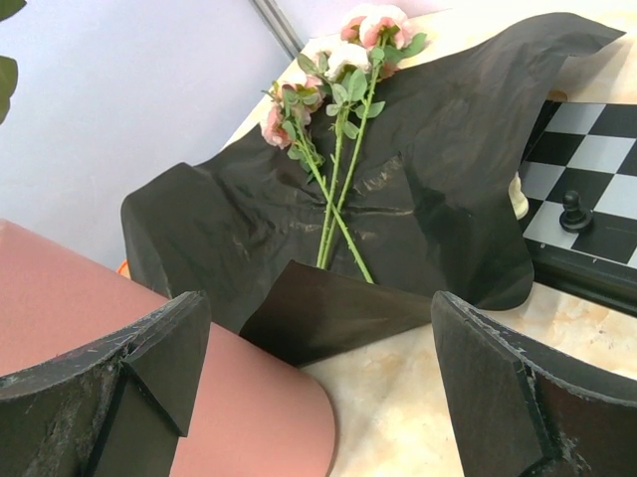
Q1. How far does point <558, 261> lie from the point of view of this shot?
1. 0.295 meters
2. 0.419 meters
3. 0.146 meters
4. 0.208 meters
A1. 1

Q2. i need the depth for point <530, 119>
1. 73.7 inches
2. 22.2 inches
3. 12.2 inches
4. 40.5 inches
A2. 3

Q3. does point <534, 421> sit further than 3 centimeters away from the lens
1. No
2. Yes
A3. 2

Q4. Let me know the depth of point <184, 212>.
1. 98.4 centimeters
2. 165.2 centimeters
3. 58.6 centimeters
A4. 3

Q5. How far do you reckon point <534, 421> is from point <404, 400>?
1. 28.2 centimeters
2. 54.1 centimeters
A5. 1

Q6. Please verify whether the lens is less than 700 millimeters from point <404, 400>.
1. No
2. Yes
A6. 2

